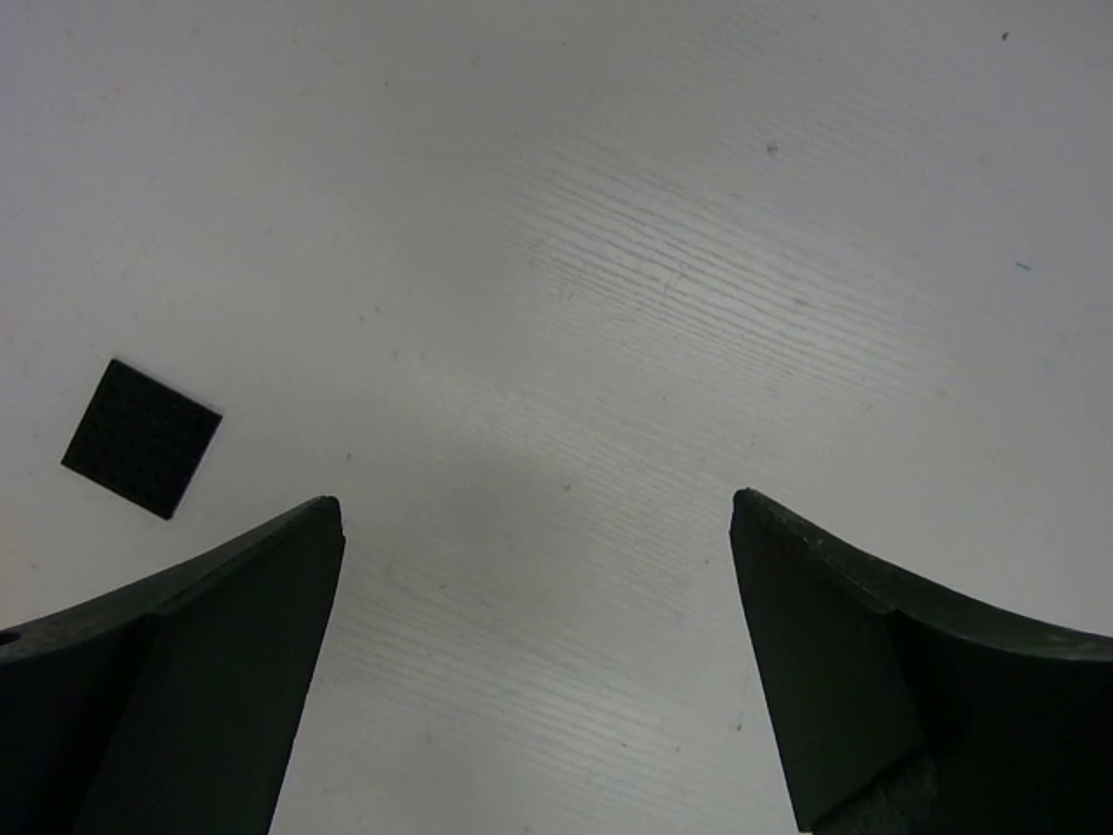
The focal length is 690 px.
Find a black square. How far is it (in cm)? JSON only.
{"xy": [141, 442], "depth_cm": 27.0}
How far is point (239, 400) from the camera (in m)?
0.269
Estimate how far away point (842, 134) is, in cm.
26.3
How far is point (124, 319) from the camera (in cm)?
26.6
